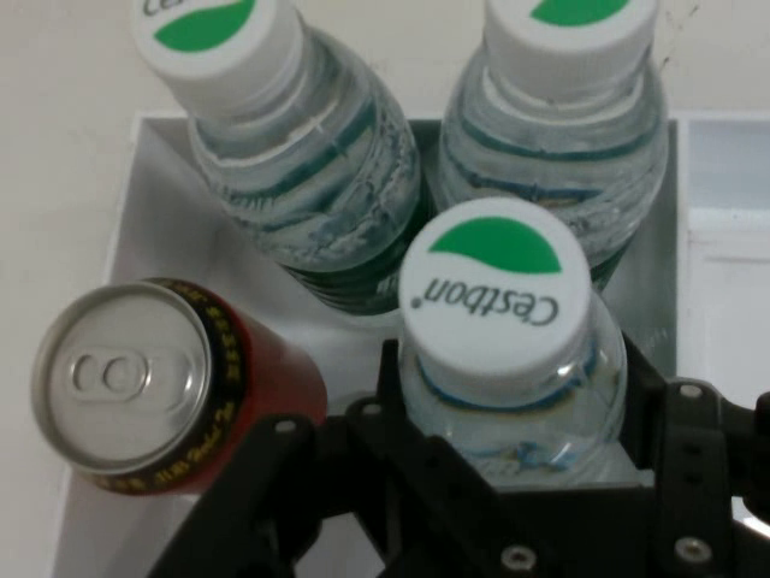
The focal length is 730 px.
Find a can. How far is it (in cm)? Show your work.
Position in the image: (153, 376)
Edge pixels: (53, 446), (262, 324)
Size in the image = √((262 - 53)² + (446 - 324)²) = 242 px
Actual size ≈ 7.0 cm
Distance from the camera = focal length · actual size / size in the image = 730 · 7.0 / 242 = 21.1 cm
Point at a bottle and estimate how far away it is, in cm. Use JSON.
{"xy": [555, 121], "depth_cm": 16.3}
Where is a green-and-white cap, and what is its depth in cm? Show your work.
Position in the image: (562, 51)
Edge pixels: (489, 51), (646, 51)
Size in the image = 646 - 489 = 157 px
Actual size ≈ 3.1 cm
Distance from the camera = focal length · actual size / size in the image = 730 · 3.1 / 157 = 14.4 cm
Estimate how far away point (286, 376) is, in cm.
24.8
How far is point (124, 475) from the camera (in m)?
0.199
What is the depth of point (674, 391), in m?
0.148
